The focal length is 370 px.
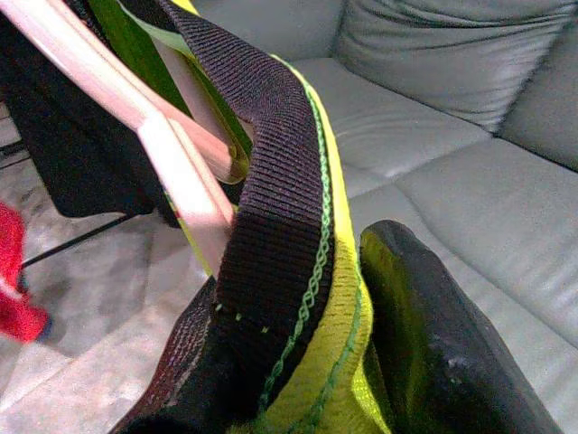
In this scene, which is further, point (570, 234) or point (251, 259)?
point (570, 234)

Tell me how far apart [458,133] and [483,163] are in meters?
0.101

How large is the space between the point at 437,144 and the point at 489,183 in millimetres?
131

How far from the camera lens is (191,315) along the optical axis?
0.238 ft

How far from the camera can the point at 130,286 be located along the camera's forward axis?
1.002m

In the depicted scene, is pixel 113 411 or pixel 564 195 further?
pixel 113 411

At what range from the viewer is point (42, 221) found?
1.234 m

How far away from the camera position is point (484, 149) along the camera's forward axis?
664mm

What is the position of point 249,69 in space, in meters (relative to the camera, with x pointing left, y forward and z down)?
(0.009, 0.084, -0.033)

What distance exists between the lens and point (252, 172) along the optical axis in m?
0.065

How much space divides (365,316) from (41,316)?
99.4cm

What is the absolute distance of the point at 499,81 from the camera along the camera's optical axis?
27.16 inches

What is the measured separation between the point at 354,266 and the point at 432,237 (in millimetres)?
491

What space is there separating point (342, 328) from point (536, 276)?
0.495 m

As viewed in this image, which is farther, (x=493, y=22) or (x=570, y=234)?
(x=493, y=22)

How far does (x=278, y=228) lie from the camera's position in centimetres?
6.2

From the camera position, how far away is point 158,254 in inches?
42.23

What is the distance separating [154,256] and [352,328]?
1087 mm

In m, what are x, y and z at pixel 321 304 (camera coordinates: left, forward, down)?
(-0.006, 0.060, 0.015)

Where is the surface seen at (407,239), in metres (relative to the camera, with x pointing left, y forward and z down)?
(-0.027, 0.081, 0.005)

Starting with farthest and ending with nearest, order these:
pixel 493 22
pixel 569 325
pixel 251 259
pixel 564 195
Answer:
1. pixel 493 22
2. pixel 564 195
3. pixel 569 325
4. pixel 251 259

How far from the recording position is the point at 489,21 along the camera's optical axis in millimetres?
677

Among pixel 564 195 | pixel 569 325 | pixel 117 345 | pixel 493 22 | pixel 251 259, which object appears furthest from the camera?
pixel 117 345
